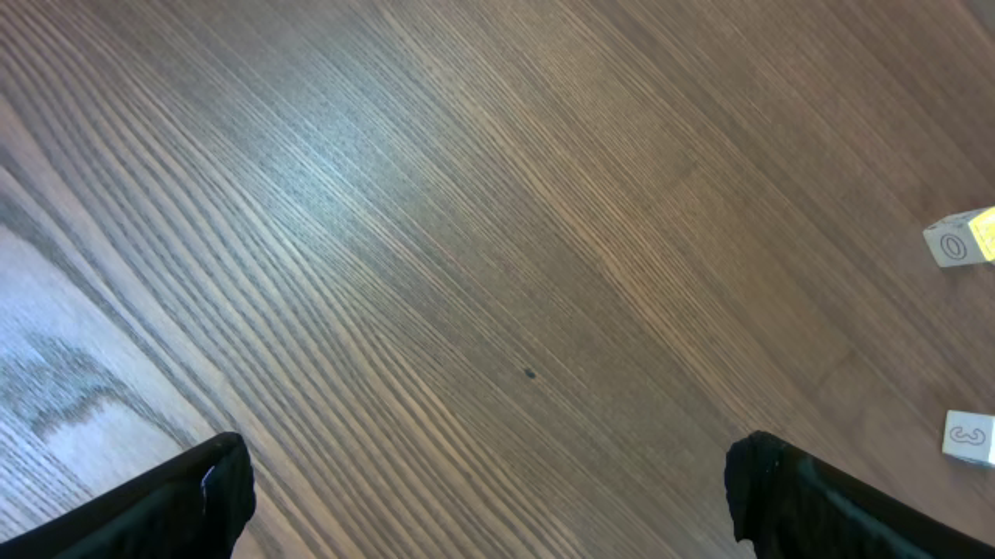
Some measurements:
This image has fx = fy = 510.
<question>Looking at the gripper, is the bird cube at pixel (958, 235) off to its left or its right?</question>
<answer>Right.</answer>
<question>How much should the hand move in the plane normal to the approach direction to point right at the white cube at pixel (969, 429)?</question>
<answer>Move the gripper 31.4cm right and 16.3cm down.</answer>
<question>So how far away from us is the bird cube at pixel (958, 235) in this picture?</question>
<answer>About 34.3cm.</answer>
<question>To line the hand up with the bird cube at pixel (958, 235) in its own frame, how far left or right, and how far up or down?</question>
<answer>It's 31.6cm right and 5.0cm down.</answer>
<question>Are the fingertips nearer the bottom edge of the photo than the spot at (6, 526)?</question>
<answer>No.</answer>
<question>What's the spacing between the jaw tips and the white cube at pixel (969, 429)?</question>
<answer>It measures 40.0cm.</answer>
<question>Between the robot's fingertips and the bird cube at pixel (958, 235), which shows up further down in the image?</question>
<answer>In the image, the robot's fingertips appear further down.</answer>
